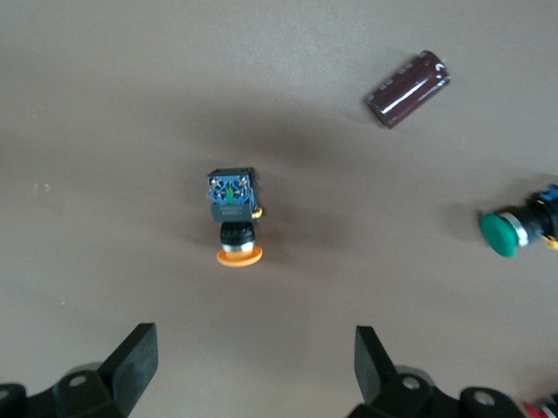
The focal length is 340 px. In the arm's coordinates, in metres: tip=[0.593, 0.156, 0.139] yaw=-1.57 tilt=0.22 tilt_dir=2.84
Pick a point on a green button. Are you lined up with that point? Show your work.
Green button: pixel (499, 231)
Spot straight below the gripper: (277, 225)
Gap right in the image ~ 0.179 m
Gap up in the image ~ 0.007 m
Image right, in the arm's axes = (cos(yaw), sin(yaw)) = (cos(-1.57), sin(-1.57)) = (0.001, -1.000)
Image up, in the arm's axes = (-sin(yaw), cos(yaw)) = (1.000, 0.001)
Move = gap right * image right + gap up * image up = 0.179 * (0.001, -1.000) + 0.007 * (1.000, 0.001) = (0.007, -0.179) m
Target = tip + move = (0.593, 0.156) + (0.007, -0.179) = (0.600, -0.023) m
Distance to move = sqrt(0.007**2 + (-0.179)**2) = 0.179 m
Lined up (within 0.02 m)? 0.179 >= 0.02, so no
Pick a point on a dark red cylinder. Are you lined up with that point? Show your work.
Dark red cylinder: pixel (423, 76)
Spot straight below the gripper: (277, 225)
Gap right in the image ~ 0.103 m
Gap up in the image ~ 0.122 m
Image right, in the arm's axes = (cos(yaw), sin(yaw)) = (cos(-1.57), sin(-1.57)) = (0.001, -1.000)
Image up, in the arm's axes = (-sin(yaw), cos(yaw)) = (1.000, 0.001)
Move = gap right * image right + gap up * image up = 0.103 * (0.001, -1.000) + 0.122 * (1.000, 0.001) = (0.122, -0.103) m
Target = tip + move = (0.593, 0.156) + (0.122, -0.103) = (0.715, 0.053) m
Distance to move = sqrt(0.122**2 + (-0.103)**2) = 0.160 m
Lined up (within 0.02 m)? 0.160 >= 0.02, so no
